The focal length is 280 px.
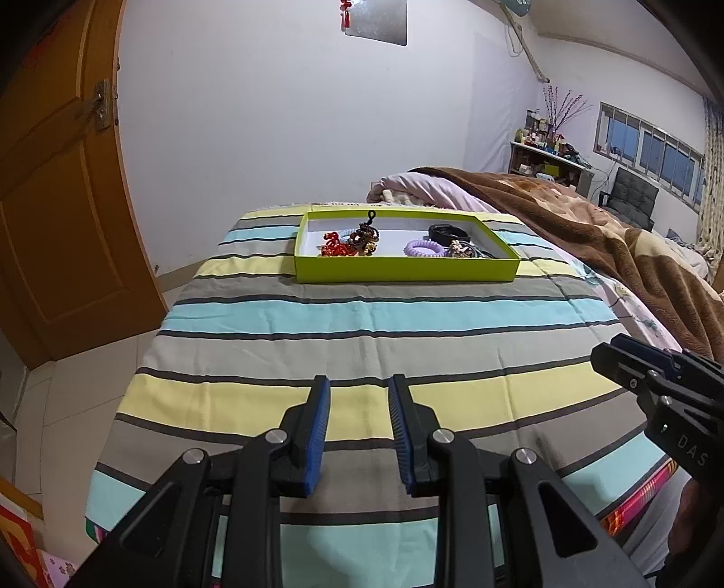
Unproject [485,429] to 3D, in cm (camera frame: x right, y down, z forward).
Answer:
(9.2, 8.5, 17.2)

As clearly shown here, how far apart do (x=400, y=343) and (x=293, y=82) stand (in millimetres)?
1317

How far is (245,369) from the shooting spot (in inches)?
8.25

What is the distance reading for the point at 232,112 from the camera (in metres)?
0.892

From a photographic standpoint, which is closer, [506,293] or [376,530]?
[376,530]

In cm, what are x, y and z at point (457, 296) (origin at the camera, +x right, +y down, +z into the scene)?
(11.1, -1.7, 29.7)

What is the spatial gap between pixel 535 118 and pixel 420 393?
9.453 ft

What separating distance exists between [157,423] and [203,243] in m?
1.250

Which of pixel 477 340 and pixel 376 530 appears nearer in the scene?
pixel 376 530

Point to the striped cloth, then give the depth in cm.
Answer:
[362, 316], 26.6 cm

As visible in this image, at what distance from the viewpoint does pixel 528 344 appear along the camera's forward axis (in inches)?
9.38

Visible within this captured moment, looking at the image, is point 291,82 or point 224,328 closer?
point 224,328

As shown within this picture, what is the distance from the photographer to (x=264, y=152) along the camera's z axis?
1084mm

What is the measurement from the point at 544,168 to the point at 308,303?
8.586 ft

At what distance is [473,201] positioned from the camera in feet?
2.106

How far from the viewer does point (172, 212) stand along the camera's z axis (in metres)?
1.011

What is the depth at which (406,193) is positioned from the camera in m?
0.762

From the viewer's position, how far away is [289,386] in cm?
20.1
